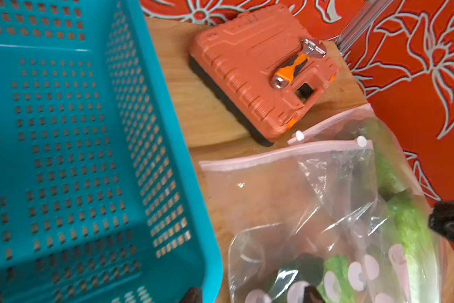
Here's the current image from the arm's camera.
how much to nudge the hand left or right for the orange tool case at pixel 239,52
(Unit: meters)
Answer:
0.018 to the left
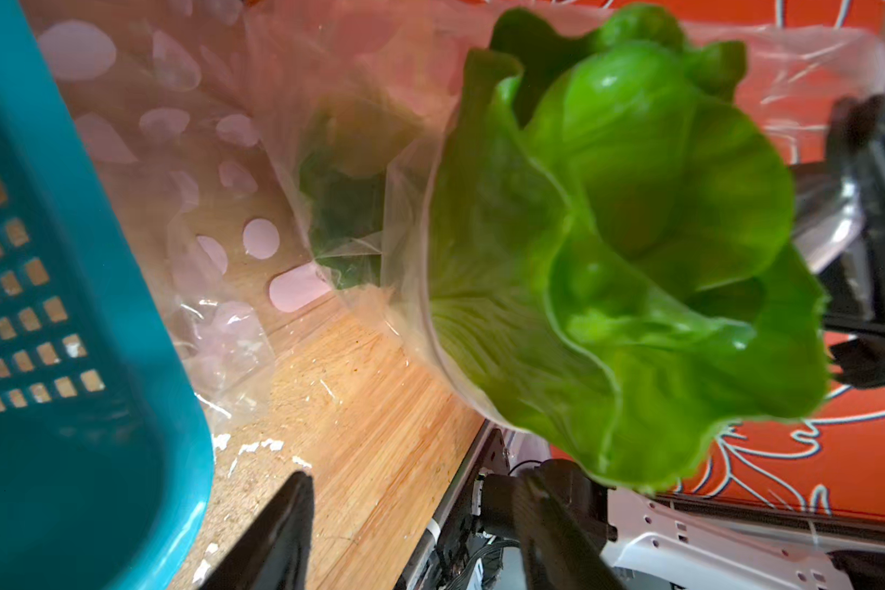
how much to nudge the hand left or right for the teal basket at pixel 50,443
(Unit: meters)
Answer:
0.121 to the left
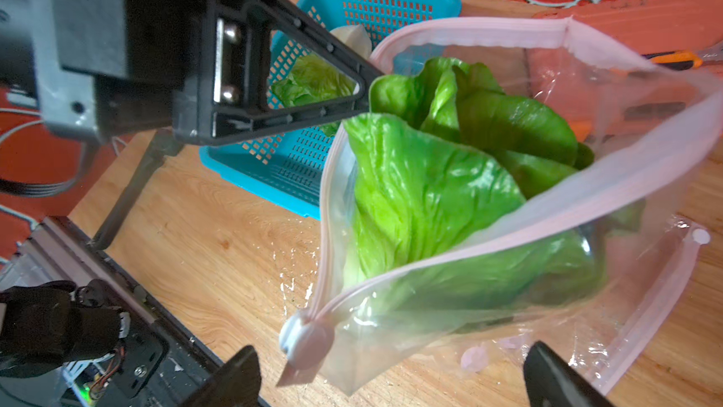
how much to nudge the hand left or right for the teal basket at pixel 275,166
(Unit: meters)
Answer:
0.207 to the left
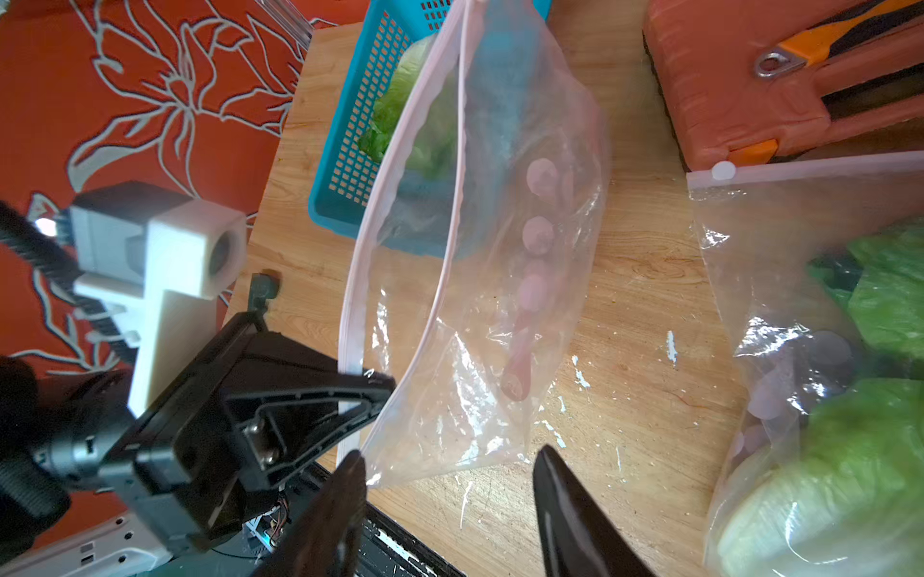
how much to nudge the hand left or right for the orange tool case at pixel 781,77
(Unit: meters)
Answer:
0.278 to the right
